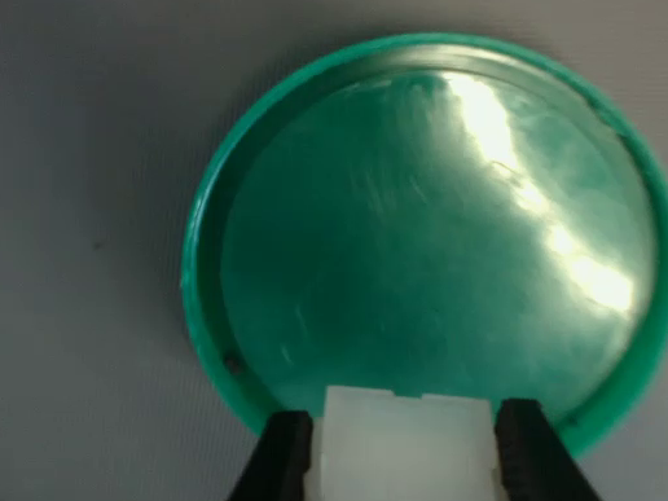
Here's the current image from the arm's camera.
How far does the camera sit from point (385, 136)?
13 cm.
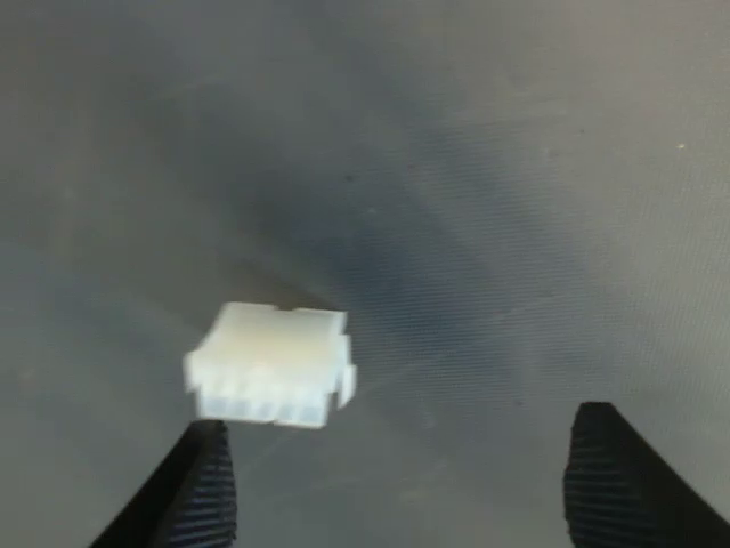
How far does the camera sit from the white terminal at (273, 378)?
12 cm.
